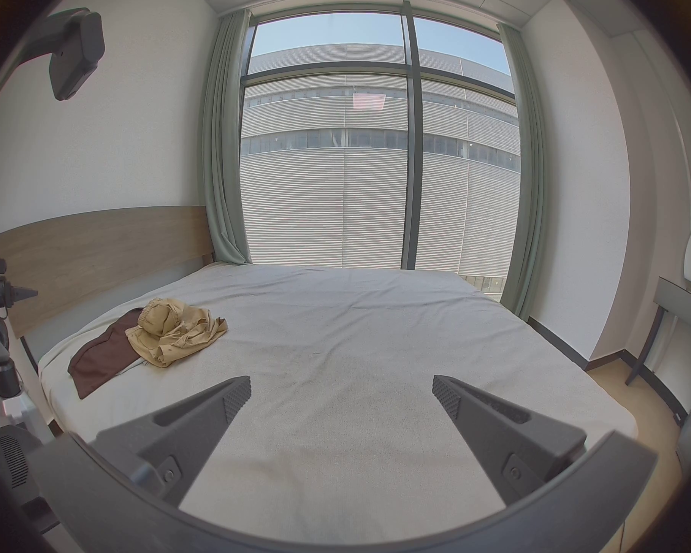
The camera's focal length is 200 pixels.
Tell me which of the spot at x=222, y=177 and the spot at x=324, y=330 is more distant from the lens.
Answer:
the spot at x=222, y=177
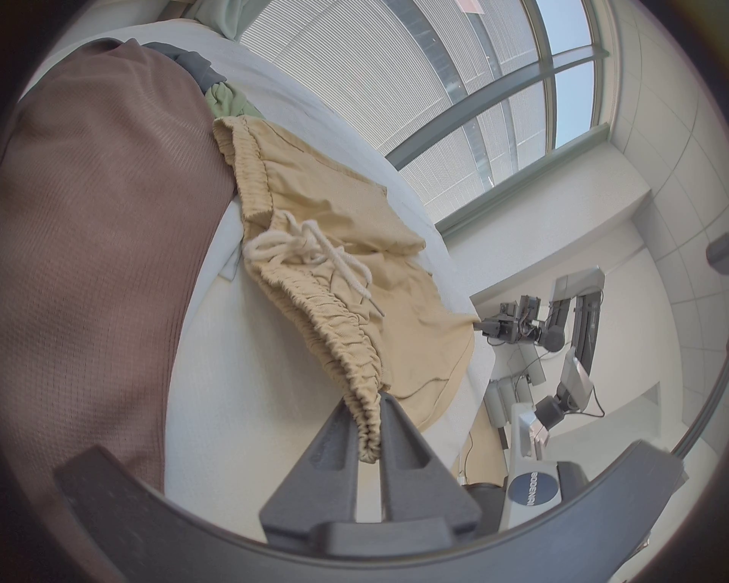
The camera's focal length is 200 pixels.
Tell me which of the spot at x=226, y=172 and the spot at x=502, y=281 is more distant from the lens.
Answer:
the spot at x=502, y=281
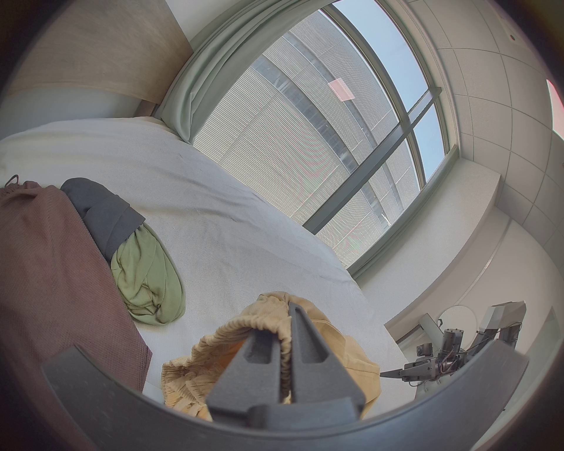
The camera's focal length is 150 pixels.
Tell me which of the spot at x=253, y=291 and the spot at x=206, y=286 is more distant from the lens.
Answer:
the spot at x=253, y=291
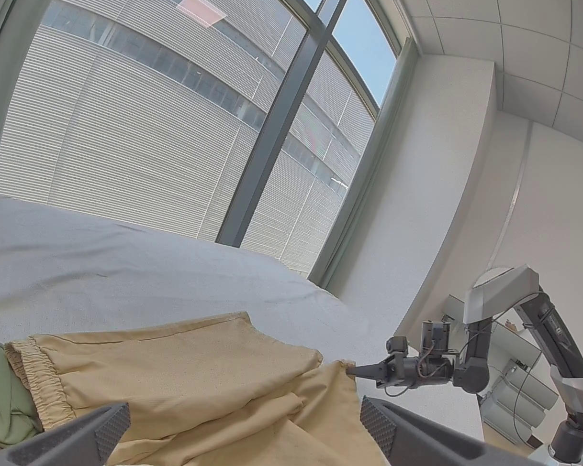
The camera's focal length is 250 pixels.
Tell me which of the spot at x=265, y=314 and the spot at x=283, y=76 is more distant from the lens.
Answer:
the spot at x=283, y=76
